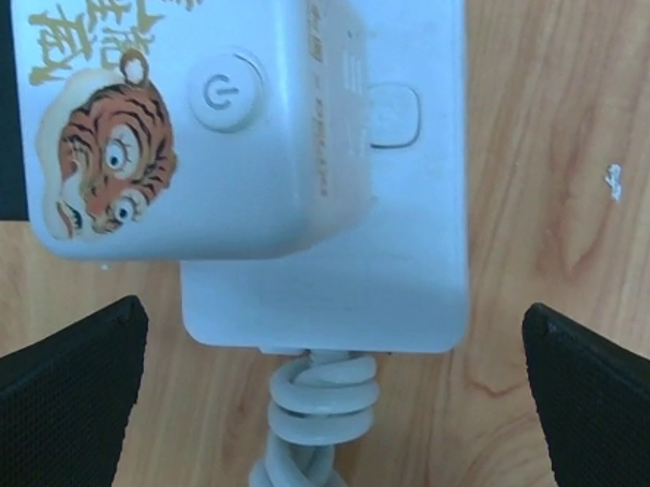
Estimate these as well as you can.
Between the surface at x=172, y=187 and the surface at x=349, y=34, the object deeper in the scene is the surface at x=349, y=34.
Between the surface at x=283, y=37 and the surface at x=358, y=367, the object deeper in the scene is the surface at x=358, y=367.
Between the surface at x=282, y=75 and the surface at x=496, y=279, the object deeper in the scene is the surface at x=496, y=279.
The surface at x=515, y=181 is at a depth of 182 millimeters.
